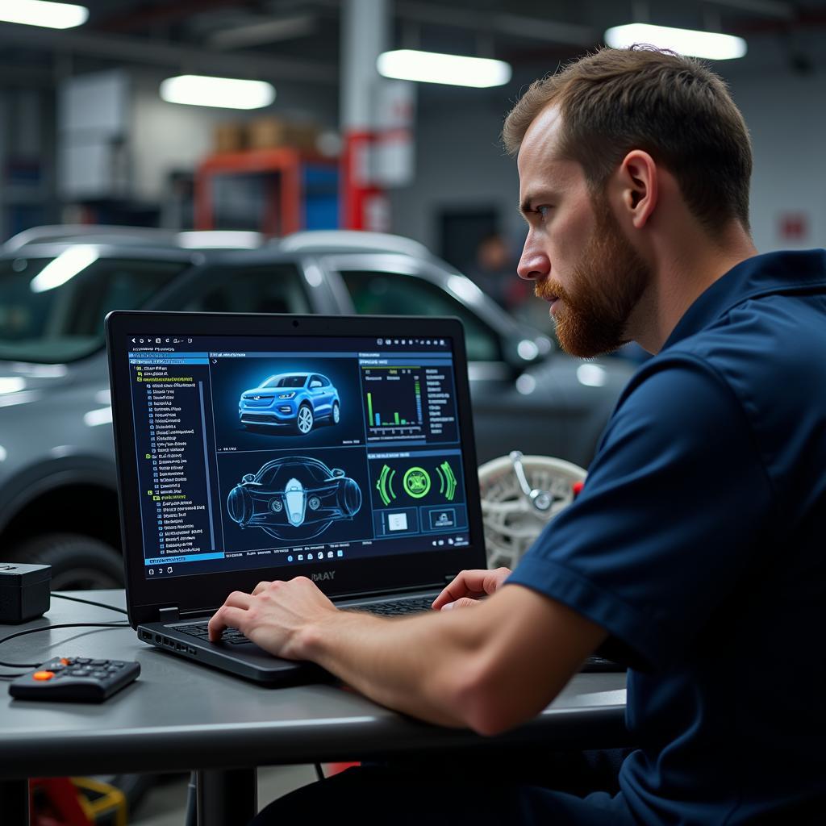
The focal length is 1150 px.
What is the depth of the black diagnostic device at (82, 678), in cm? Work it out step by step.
Opposite edges: (15, 678), (134, 682)
True span ≈ 13.8 cm
Span in the image = √((134 − 15)² + (682 − 678)²) = 119 px
Distance = focal length × true span / span in the image = 1150 × 13.8 / 119 = 133.4 cm
